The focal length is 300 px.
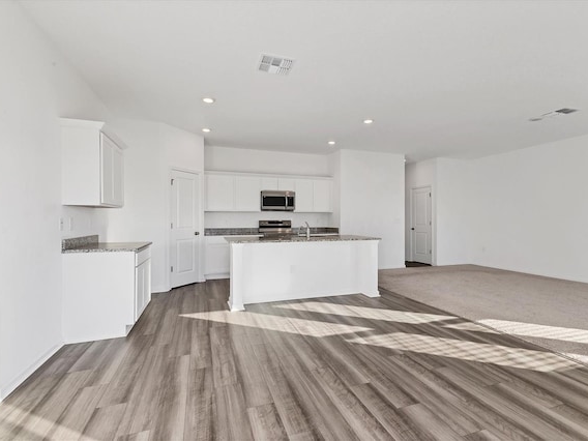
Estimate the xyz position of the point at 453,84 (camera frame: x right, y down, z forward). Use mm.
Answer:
(1931, -1640, 3571)

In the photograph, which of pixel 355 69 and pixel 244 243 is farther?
pixel 244 243

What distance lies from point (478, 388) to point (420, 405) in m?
0.54

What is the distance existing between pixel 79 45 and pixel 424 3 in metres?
3.08

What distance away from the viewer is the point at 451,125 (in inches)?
203

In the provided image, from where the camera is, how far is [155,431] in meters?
1.78

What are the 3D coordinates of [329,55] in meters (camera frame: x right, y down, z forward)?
(0.36, -1.64, 2.98)

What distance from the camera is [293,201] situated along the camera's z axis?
6.85 meters

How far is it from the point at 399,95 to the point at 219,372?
3803 millimetres

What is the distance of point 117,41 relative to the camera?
110 inches

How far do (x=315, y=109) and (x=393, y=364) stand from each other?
3497mm

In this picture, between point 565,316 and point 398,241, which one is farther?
point 398,241

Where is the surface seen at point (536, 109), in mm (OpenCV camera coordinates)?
(3608, -1651, 4373)

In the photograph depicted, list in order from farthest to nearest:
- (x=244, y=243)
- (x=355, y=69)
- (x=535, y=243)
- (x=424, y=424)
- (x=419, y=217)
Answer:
(x=419, y=217) → (x=535, y=243) → (x=244, y=243) → (x=355, y=69) → (x=424, y=424)

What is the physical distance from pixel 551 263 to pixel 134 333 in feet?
25.9

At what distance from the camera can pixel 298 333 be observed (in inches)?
129

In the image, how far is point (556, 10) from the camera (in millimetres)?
2302

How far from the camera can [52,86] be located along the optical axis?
115 inches

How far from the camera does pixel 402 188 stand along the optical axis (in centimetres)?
750

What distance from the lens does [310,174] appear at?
743 cm

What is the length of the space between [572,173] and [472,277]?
9.49 ft

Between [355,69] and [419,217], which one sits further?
[419,217]

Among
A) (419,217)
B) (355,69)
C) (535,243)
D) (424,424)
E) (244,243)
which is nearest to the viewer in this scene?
(424,424)
